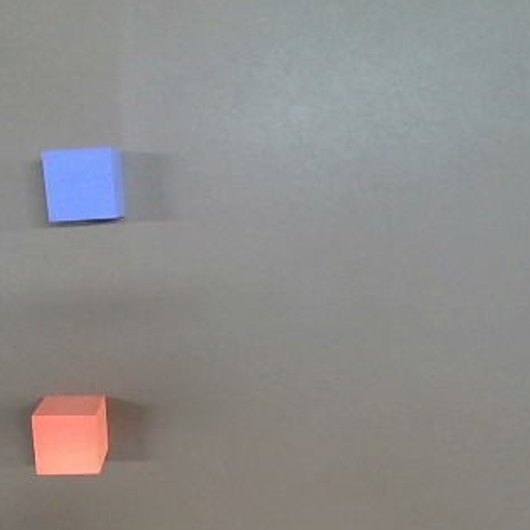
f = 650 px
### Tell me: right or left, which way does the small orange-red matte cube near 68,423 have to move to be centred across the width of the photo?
right

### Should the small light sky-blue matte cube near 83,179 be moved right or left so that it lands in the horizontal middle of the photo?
right

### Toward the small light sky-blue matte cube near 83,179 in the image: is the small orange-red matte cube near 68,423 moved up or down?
up

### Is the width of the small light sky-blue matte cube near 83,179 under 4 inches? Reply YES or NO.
YES

